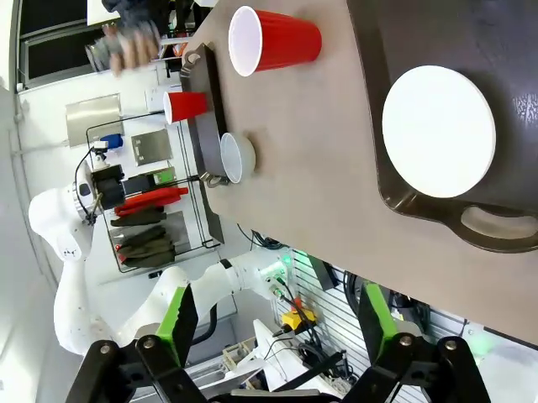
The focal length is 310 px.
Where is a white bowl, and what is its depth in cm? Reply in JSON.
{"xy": [238, 154], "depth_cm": 66.3}
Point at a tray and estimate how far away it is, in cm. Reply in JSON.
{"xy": [482, 39], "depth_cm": 19.5}
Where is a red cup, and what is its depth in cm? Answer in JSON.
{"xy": [266, 41], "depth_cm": 32.6}
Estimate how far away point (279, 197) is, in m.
0.613
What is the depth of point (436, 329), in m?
0.499
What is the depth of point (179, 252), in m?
4.830
